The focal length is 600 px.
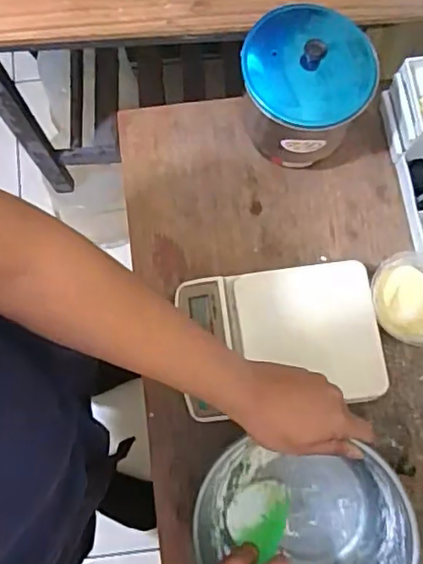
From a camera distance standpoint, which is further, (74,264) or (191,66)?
(191,66)

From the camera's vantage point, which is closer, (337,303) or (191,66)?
(337,303)

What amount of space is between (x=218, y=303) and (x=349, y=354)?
0.15 meters

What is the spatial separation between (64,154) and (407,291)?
2.326 feet

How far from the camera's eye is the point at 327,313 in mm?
670

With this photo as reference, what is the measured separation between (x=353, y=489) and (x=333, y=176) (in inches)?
14.10

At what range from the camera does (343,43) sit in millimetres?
654

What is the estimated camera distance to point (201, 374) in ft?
1.57

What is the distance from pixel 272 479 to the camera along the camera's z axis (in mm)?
655

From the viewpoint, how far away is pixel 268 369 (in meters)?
0.56

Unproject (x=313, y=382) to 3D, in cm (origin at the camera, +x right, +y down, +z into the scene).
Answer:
(9.2, 9.0, 55.3)

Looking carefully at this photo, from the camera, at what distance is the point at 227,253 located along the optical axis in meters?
0.72

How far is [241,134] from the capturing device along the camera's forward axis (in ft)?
2.44

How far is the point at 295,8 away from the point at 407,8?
0.17 m

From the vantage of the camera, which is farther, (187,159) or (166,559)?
(187,159)

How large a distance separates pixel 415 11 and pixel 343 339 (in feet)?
1.28

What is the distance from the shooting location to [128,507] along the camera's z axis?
52.54 inches

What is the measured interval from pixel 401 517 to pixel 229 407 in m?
0.20

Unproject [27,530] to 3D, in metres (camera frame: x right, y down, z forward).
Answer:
(-0.115, 0.154, 0.379)

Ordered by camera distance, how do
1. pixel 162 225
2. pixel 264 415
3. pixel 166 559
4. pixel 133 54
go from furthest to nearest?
1. pixel 133 54
2. pixel 162 225
3. pixel 166 559
4. pixel 264 415

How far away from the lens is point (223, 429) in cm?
65.5

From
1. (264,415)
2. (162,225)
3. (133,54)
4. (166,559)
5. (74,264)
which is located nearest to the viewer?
(74,264)

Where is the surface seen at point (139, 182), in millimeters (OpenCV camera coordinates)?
(-90, -124, 725)
